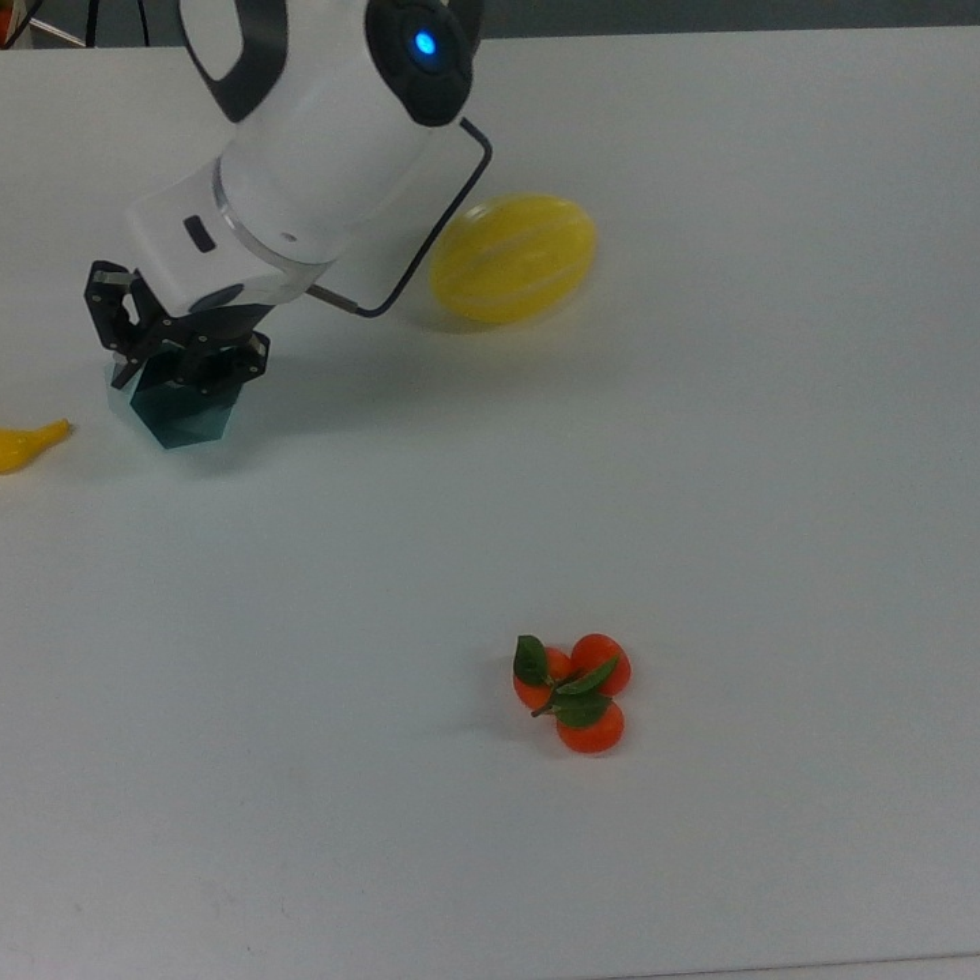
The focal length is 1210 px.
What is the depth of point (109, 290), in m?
0.765
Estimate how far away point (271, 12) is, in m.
0.603
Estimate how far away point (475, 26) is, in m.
0.688
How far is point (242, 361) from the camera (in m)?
0.805
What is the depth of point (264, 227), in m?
0.648
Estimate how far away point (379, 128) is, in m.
0.582
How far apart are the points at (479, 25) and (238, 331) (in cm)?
22.6
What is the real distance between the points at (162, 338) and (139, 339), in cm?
1.7
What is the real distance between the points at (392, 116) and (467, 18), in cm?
14.4
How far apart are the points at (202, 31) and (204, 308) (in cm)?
15.9
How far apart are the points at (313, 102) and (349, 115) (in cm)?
2.0
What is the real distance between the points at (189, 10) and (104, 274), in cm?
18.4
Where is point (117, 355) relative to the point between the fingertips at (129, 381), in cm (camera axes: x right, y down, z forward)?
-0.4, -1.6, -2.4
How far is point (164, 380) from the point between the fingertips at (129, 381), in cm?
3.2
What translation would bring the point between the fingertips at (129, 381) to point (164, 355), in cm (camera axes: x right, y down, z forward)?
2.9, -1.5, -2.9
